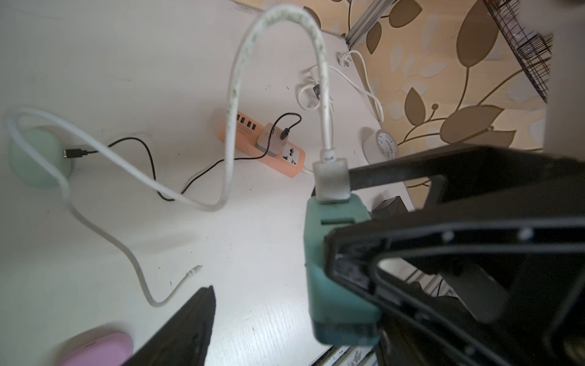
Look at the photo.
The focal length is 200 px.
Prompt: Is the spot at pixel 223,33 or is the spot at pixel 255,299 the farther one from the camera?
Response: The spot at pixel 223,33

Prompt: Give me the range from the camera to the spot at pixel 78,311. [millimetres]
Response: Approximately 214 millimeters

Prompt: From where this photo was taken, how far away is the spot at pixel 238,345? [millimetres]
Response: Approximately 275 millimeters

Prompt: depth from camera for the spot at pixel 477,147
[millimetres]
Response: Approximately 107 millimeters

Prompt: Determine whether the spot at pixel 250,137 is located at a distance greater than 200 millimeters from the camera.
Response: Yes

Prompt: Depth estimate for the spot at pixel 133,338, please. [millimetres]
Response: Approximately 228 millimeters

